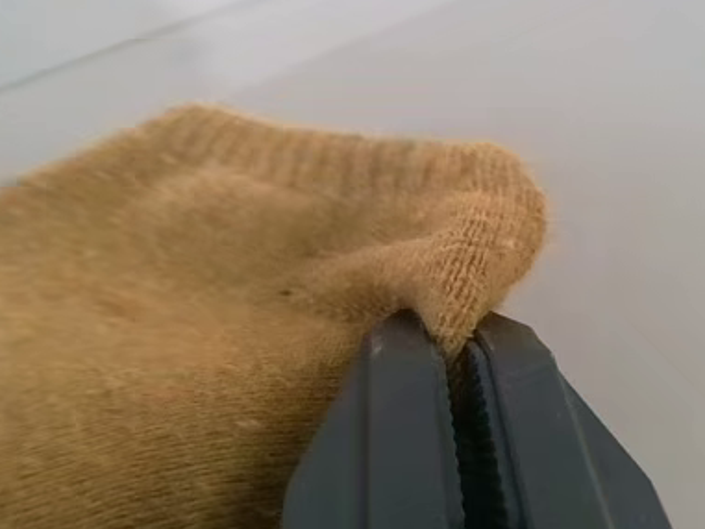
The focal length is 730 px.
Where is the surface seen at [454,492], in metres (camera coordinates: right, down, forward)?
(0.009, 0.020, 0.061)

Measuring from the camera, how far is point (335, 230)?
0.11 metres

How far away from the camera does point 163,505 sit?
3.17 inches

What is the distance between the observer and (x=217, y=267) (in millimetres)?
113

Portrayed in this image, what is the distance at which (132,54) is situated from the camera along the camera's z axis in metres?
0.20

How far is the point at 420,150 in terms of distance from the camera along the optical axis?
11.4 cm

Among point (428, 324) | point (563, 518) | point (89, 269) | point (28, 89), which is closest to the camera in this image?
point (563, 518)

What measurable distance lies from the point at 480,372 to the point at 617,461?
0.02m

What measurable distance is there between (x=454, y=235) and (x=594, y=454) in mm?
38

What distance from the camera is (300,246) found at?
11.4cm

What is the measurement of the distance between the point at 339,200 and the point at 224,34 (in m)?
0.11

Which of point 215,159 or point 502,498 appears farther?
point 215,159

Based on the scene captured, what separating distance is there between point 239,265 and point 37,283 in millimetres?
30

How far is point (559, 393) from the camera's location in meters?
0.07

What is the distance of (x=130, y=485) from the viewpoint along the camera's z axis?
0.267ft

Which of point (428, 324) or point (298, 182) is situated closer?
point (428, 324)

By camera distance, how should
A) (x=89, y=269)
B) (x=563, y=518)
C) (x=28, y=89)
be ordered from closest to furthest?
1. (x=563, y=518)
2. (x=89, y=269)
3. (x=28, y=89)

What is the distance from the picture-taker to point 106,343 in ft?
0.33

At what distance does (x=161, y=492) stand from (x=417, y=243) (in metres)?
0.04

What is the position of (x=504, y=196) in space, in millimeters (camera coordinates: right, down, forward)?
(22, -10, 103)

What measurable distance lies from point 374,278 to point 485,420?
0.03 meters

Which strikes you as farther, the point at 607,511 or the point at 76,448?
the point at 76,448

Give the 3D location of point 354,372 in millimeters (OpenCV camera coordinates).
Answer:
(0, 11, 73)
